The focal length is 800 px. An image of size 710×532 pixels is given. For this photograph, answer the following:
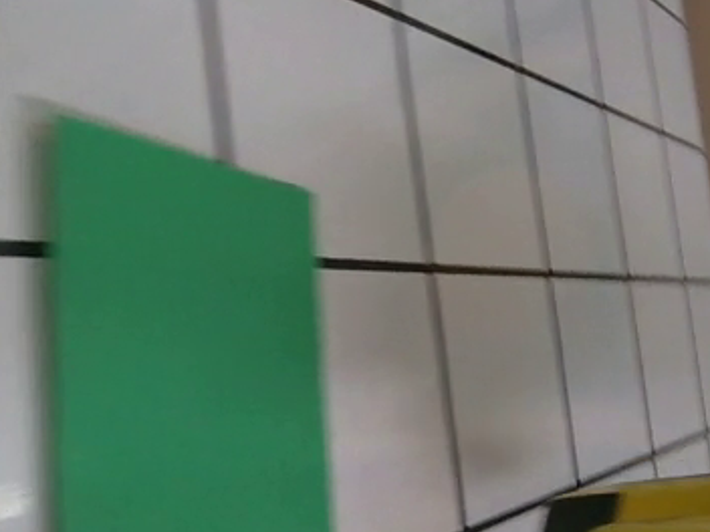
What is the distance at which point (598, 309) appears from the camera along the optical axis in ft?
1.39

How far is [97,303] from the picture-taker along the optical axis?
189mm

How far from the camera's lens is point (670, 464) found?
0.47 meters

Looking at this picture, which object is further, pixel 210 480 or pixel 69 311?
pixel 210 480

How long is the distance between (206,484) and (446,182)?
17.0 centimetres

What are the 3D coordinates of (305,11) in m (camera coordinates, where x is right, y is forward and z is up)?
(-0.017, 0.276, 0.085)

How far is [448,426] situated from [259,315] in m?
0.10

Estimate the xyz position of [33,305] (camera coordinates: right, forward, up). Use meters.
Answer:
(-0.073, 0.176, -0.009)

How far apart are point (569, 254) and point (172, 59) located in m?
0.25

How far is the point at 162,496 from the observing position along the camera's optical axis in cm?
19.2

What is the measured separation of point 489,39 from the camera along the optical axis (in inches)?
14.96

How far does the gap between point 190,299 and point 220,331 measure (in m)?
0.01

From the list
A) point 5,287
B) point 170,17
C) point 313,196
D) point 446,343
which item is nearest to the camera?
point 5,287

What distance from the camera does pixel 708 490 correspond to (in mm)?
231

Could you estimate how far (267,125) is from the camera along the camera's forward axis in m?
0.25

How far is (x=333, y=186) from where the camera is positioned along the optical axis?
27.0 cm

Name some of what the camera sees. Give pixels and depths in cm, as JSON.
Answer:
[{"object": "paper", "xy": [186, 474], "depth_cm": 19.9}]

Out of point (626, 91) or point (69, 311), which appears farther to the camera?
point (626, 91)
